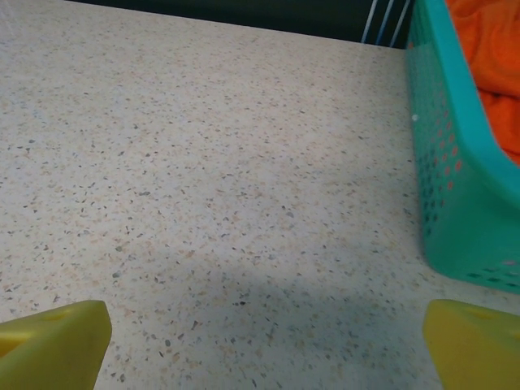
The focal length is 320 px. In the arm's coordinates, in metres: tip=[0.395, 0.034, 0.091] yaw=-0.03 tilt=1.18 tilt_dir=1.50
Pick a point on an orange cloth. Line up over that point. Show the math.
Orange cloth: at (486, 23)
Going straight down, the gripper lands at: (252, 377)
Gap right in the image ≈ 0.180 m
Gap up in the image ≈ 0.236 m
Image right, in the arm's axes = (cos(yaw), sin(yaw)) = (cos(-0.03), sin(-0.03)) = (1.000, -0.030)
Image up, in the arm's axes = (-sin(yaw), cos(yaw)) = (0.030, 1.000)
Move = gap right * image right + gap up * image up = 0.180 * (1.000, -0.030) + 0.236 * (0.030, 1.000) = (0.187, 0.231) m
Target = tip + move = (0.395, 0.034) + (0.187, 0.231) = (0.582, 0.265) m
Distance to move = sqrt(0.187^2 + 0.231^2) = 0.297 m
Lined up before the move (within 0.02 m)? 0.297 >= 0.02, so no
